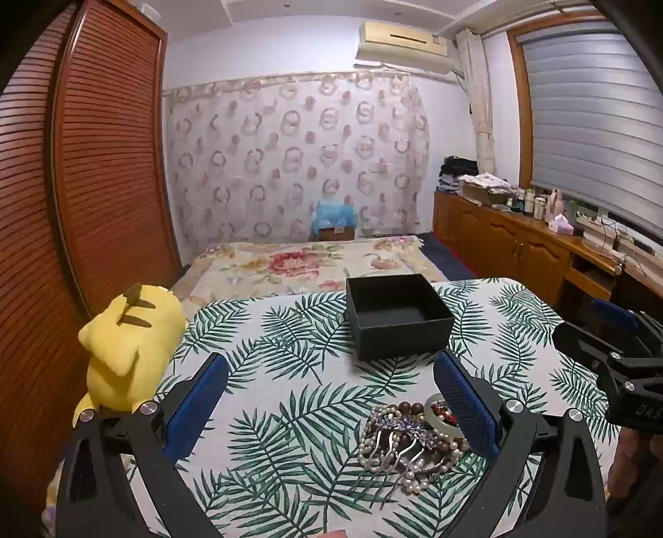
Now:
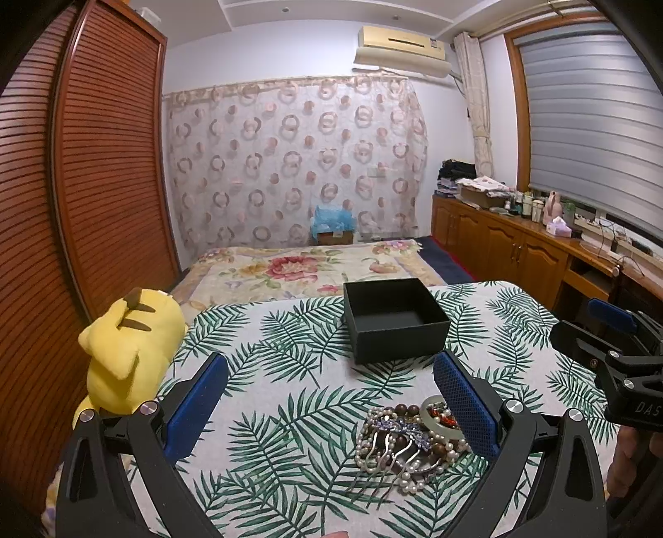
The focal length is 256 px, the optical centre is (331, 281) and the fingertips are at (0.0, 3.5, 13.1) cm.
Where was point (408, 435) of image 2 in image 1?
[412, 434]
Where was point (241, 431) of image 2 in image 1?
[242, 429]
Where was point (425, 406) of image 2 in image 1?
[429, 404]
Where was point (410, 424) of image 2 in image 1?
[414, 423]
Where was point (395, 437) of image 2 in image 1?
[398, 436]
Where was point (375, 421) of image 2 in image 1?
[378, 419]
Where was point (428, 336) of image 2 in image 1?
[432, 333]
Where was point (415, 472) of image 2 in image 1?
[419, 471]
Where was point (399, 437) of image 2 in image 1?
[403, 435]
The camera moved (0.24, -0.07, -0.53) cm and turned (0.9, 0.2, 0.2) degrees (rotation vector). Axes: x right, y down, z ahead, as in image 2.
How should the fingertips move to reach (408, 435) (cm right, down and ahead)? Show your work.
Same point in image 1: (412, 434)
Lens distortion: too large to triangulate
Estimated depth: about 20.2 cm
Right of the camera: about 7.3 cm
Down from the camera: about 14.6 cm
Offset = (right, down, depth) - fingertips = (7.3, 14.6, 20.2) - (0.0, 3.5, 13.1) = (7.3, 11.1, 7.1) cm
Would closing now pinch that exact spot? no
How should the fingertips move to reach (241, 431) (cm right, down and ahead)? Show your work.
Same point in image 1: (242, 429)
Lens distortion: too large to triangulate
Estimated depth: about 23.0 cm
Right of the camera: about -9.8 cm
Down from the camera: about 16.3 cm
Offset = (right, down, depth) - fingertips = (-9.8, 16.3, 23.0) - (0.0, 3.5, 13.1) = (-9.8, 12.8, 9.9) cm
Would closing now pinch that exact spot? no
